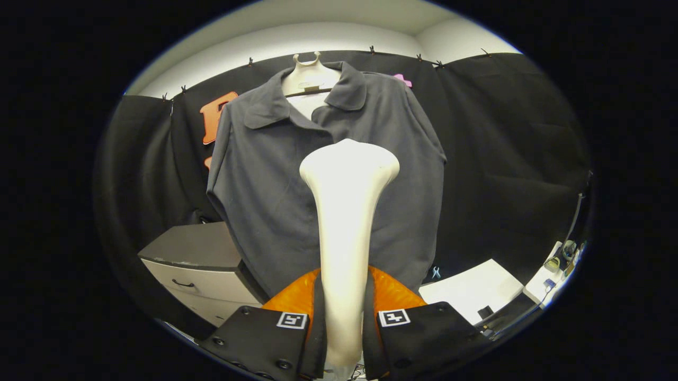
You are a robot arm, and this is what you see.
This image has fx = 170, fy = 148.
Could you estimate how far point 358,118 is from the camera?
Roughly 28.8 cm.

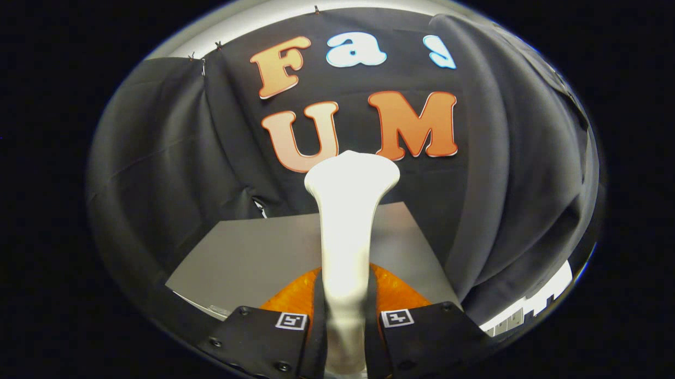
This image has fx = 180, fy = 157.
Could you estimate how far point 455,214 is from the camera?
Roughly 76.9 cm.

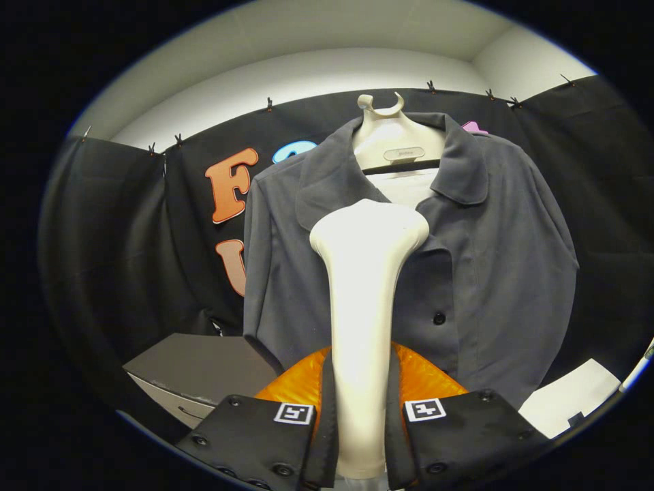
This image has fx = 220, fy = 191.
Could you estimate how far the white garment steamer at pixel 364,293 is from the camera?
Roughly 12.0 cm.

